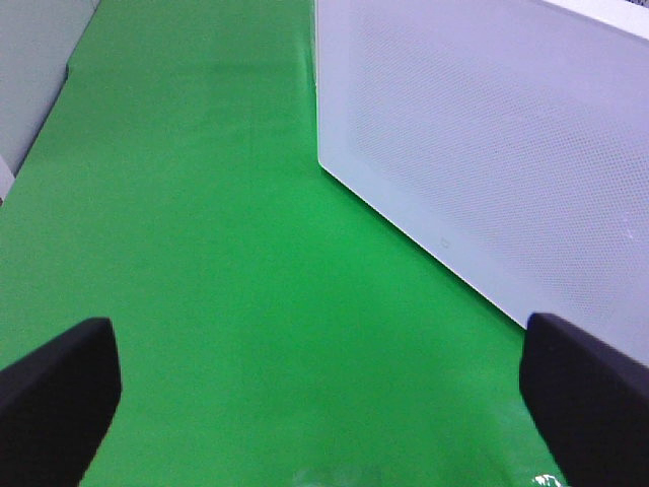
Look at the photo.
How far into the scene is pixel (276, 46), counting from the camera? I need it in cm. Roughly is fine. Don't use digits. seventy-eight centimetres
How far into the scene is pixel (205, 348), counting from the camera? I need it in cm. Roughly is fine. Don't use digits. forty-two centimetres
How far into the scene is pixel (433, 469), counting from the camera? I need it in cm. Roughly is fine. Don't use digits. thirty-five centimetres
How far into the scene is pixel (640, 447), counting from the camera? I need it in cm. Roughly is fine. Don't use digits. eight centimetres
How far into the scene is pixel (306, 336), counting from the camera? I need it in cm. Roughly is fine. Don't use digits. forty-three centimetres
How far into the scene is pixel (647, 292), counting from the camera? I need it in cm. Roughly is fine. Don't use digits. thirty-one centimetres
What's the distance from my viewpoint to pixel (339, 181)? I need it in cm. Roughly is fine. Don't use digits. fifty-five centimetres
